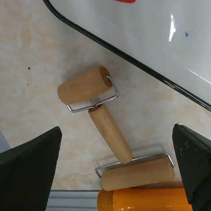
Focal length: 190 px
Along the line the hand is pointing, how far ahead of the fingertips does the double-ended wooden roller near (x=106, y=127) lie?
4.8 cm

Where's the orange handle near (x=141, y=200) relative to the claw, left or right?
right

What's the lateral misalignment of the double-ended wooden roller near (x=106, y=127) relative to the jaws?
1.7 cm to the left

